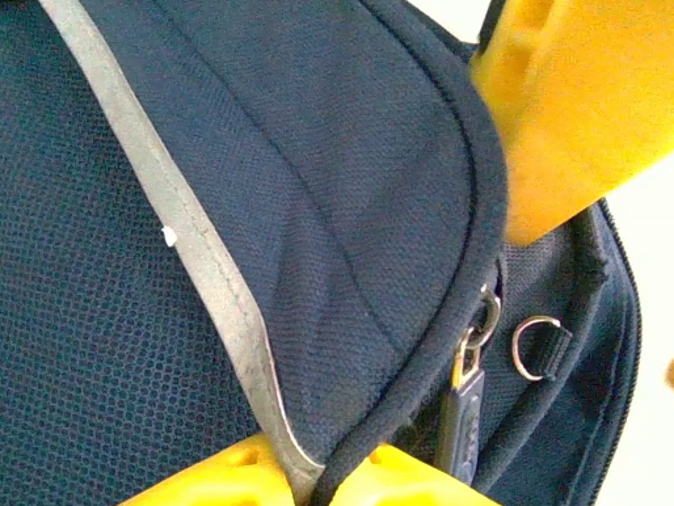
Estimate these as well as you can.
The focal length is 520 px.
Input: How far into the scene is pixel (315,249), counting from the camera, in cm?
Output: about 10.1 cm
Input: Which is closer to where the photo was taken from, pixel (5,197) or pixel (420,194)?
Output: pixel (420,194)
Input: I'd like the distance from the camera to pixel (163,146). (Unit: cm)
Output: about 11.1 cm
Input: In this image, is pixel (277,129) over 8 cm away from the camera? True or false?
Output: true
Input: Taking depth into account, what's the distance between pixel (315,249) and pixel (5,197), in cm?
Output: about 8.8 cm
Input: Find the real distance, not the image one, between pixel (277,129) and pixel (163,146). (Unit: cm)
Output: about 2.5 cm
Input: Using depth, how far is pixel (495,76) from pixel (420,194), in cm?
Output: about 2.9 cm
